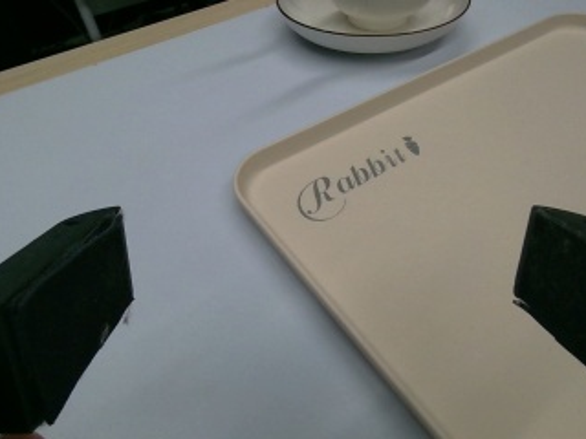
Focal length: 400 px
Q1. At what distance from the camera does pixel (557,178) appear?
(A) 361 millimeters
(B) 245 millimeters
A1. B

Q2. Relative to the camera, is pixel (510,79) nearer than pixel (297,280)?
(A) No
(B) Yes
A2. A

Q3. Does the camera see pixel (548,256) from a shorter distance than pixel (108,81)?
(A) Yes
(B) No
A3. A

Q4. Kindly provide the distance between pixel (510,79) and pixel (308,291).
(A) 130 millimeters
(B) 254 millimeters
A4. B

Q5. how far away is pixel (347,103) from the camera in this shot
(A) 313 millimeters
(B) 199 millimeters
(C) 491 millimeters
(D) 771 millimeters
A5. A

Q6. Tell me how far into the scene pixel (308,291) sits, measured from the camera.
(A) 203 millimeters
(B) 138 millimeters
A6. A

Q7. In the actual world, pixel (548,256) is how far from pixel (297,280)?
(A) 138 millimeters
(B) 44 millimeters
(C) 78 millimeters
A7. A

